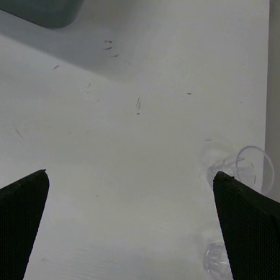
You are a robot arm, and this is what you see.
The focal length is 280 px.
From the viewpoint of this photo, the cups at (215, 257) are 37.5 centimetres away.
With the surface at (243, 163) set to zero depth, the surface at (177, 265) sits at -8.5 centimetres.
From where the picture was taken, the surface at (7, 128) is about 31.1 centimetres away.
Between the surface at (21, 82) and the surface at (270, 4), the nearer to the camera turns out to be the surface at (21, 82).
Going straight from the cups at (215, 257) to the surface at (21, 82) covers 33.0 centimetres.
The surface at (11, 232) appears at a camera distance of 10.8 centimetres.
